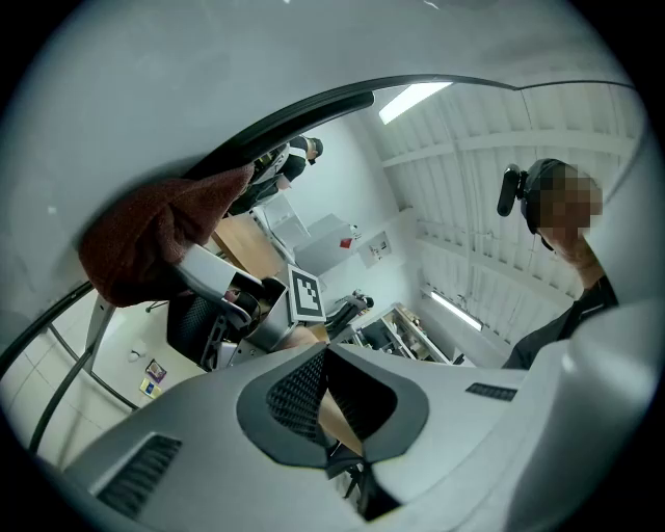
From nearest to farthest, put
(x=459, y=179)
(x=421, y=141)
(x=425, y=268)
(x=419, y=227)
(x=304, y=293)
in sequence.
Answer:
1. (x=304, y=293)
2. (x=459, y=179)
3. (x=421, y=141)
4. (x=419, y=227)
5. (x=425, y=268)

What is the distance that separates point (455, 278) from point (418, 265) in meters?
0.868

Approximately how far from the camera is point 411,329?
305.3 centimetres

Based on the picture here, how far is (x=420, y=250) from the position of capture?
300.2 centimetres

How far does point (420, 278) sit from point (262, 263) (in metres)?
3.717

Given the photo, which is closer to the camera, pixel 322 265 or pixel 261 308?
pixel 261 308

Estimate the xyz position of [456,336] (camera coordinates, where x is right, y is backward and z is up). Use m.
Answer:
(2.871, -2.752, -1.644)

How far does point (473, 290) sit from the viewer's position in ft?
6.946

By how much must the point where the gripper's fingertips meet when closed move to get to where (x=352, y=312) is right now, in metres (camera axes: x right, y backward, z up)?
(0.288, -1.754, -0.552)

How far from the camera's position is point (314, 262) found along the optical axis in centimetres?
199.1

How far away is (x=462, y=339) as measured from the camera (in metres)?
2.647

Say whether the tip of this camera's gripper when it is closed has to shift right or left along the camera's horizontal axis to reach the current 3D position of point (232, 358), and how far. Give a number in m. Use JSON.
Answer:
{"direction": "left", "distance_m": 0.091}

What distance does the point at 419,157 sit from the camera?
1.563m

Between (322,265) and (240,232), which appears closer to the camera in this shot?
(240,232)

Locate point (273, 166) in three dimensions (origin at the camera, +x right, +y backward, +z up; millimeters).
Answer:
(-409, -1027, 720)

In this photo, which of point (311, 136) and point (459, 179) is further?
point (311, 136)

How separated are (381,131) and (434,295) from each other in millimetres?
3048

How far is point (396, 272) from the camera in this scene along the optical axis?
9.938ft

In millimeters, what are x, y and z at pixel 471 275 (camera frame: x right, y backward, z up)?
(2316, -2028, -208)

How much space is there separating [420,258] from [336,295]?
2012 mm

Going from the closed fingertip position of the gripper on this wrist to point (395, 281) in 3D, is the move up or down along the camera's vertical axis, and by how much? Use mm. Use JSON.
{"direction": "down", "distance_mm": 324}

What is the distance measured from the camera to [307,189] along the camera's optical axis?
2.150 m

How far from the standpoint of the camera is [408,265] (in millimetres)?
3076

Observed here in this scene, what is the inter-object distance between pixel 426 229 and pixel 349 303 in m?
2.004

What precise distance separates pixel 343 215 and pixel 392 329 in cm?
263.9

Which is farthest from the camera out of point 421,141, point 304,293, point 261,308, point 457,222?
point 457,222

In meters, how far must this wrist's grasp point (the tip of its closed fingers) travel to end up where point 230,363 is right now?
0.098
